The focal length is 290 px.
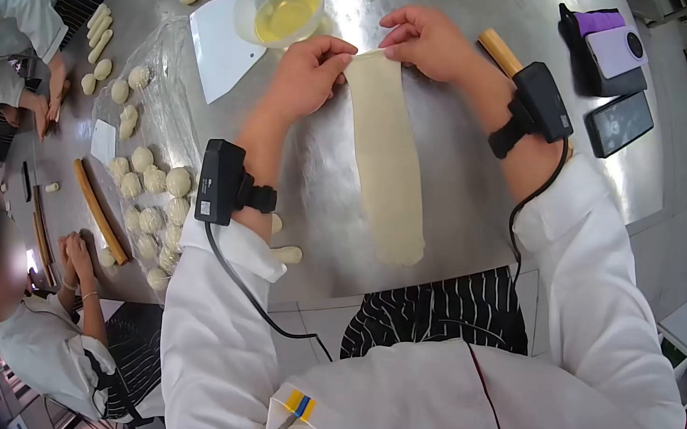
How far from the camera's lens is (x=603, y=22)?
0.232m

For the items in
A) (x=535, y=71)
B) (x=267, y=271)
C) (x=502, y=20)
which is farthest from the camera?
(x=502, y=20)

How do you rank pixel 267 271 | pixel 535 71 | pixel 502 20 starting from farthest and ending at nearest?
pixel 502 20 → pixel 267 271 → pixel 535 71

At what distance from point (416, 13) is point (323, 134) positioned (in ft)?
0.653

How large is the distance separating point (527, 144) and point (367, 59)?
20.9 cm

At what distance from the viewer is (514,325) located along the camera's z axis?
15.78 inches

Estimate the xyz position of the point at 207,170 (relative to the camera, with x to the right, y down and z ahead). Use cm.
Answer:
(-11.5, -3.5, 22.0)

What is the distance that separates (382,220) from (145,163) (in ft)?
1.360

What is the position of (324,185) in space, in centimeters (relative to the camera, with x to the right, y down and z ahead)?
(-2.6, -3.9, 39.1)

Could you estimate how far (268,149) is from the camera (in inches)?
10.76

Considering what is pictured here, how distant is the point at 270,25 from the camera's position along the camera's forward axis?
1.094 feet

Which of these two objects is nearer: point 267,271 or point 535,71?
point 535,71

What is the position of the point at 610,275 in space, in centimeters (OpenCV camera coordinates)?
(21.7, 5.8, 15.6)

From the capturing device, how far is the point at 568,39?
0.907ft

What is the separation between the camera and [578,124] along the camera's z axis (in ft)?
1.012

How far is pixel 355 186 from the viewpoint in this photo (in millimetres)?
382

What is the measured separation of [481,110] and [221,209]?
259mm

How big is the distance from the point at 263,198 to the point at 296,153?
5.26 inches

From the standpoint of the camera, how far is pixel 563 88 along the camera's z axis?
0.974 feet

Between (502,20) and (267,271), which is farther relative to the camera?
(502,20)

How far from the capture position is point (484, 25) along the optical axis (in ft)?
0.993

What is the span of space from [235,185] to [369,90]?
0.658ft
